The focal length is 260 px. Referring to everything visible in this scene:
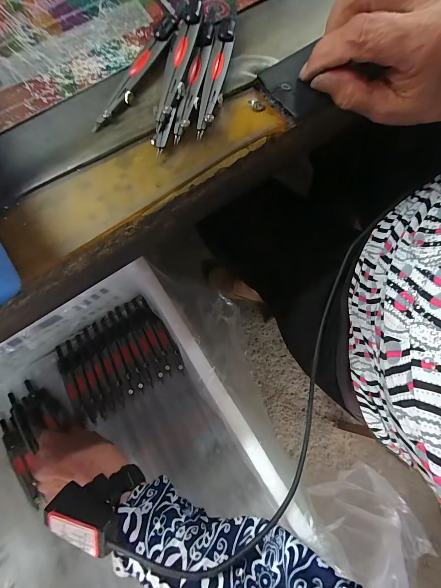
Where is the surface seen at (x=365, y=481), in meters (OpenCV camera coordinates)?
(0.220, 0.284, 0.397)

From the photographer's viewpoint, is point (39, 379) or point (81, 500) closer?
point (81, 500)

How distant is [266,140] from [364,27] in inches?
2.97

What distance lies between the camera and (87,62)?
0.688ft

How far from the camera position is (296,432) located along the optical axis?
28.90 inches

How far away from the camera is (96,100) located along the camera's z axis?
7.85 inches

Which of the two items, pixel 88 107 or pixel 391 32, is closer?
pixel 391 32

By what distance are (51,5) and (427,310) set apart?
1.277 ft

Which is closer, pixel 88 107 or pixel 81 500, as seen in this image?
pixel 88 107

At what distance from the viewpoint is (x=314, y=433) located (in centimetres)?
73.4

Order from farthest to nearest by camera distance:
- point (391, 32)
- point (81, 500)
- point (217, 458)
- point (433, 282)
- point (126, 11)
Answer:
point (217, 458), point (81, 500), point (126, 11), point (433, 282), point (391, 32)

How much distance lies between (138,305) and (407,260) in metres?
0.343

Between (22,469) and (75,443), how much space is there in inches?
5.11

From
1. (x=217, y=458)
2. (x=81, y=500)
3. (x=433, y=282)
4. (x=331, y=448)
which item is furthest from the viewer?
(x=331, y=448)

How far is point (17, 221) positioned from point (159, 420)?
0.310 m

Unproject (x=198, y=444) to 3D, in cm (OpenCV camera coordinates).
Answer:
(-3.2, 21.1, 36.8)

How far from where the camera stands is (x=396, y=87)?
0.575ft

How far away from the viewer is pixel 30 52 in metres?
0.212

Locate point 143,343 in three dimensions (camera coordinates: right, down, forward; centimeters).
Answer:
(-11.6, 7.6, 39.7)

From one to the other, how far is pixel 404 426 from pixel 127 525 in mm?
261

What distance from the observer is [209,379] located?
0.268 m

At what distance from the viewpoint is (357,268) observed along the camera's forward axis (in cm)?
29.3

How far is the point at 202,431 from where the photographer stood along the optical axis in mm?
375
